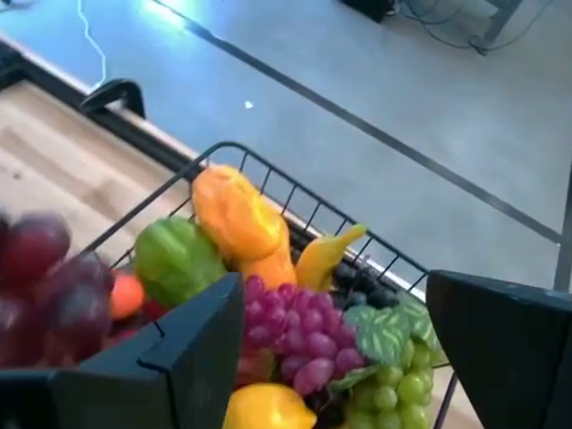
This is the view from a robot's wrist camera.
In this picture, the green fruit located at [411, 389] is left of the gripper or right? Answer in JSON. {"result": "right"}
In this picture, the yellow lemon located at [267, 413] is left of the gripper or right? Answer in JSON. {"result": "left"}
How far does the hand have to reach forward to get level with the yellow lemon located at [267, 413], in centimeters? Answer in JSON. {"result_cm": 10.2}
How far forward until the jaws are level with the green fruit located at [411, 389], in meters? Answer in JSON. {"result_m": 0.122}
